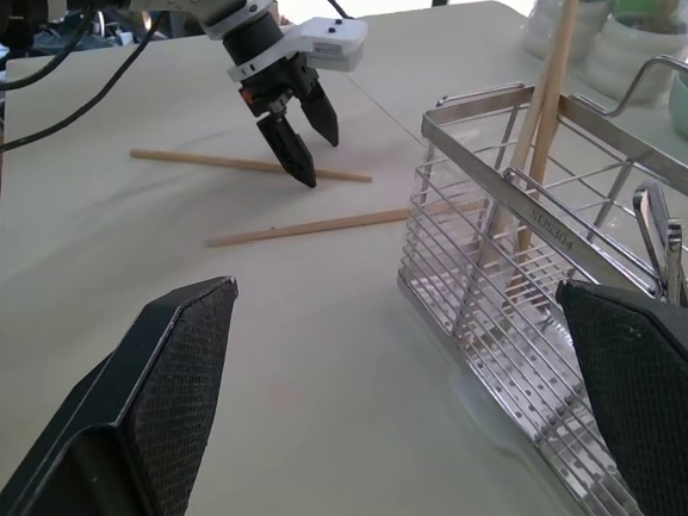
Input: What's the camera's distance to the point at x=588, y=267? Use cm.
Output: 17.3
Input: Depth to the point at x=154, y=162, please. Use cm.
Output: 44.0
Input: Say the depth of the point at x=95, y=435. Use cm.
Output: 5.5
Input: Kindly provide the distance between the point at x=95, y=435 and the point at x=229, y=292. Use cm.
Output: 4.7
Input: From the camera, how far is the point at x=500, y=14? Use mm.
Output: 792
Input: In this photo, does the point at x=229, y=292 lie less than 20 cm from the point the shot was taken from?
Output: yes
